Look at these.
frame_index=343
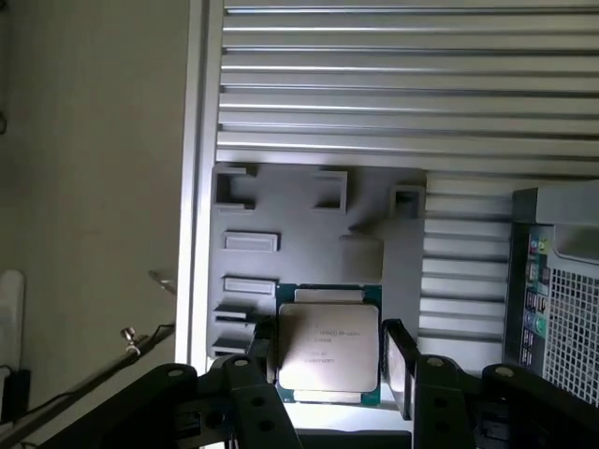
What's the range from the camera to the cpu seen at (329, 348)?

I'd say 5.5 in.

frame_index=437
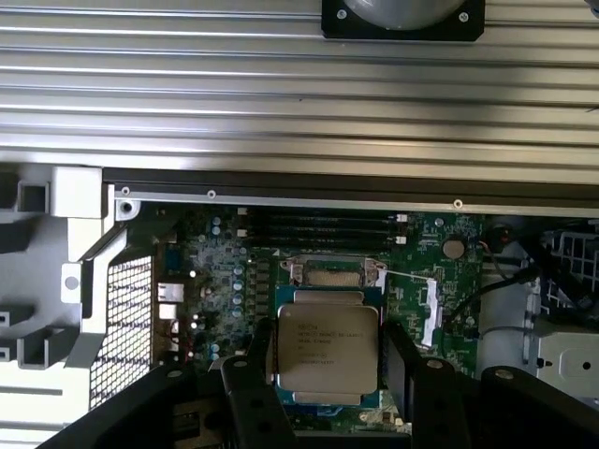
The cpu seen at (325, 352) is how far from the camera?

5.6 in.

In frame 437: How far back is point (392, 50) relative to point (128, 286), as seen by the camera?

The gap is 3.8 in.

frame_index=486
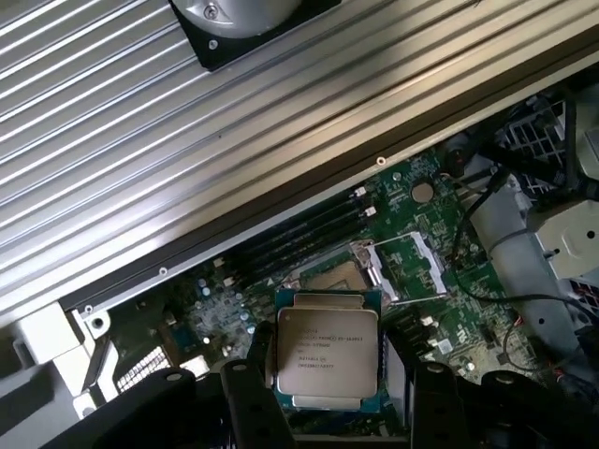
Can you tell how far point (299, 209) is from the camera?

8.0 in, roughly.

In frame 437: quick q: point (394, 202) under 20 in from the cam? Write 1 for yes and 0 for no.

1

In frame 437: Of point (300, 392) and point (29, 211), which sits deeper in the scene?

Point (29, 211) sits farther back.

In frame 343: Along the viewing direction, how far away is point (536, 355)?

That's 12.2 in.

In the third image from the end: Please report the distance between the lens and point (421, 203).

That's 12.5 in.

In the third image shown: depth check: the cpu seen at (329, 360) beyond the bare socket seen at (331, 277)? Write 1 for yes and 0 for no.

0

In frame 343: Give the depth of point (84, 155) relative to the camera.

About 48.8 in.

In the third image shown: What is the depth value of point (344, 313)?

Its depth is about 5.6 in.

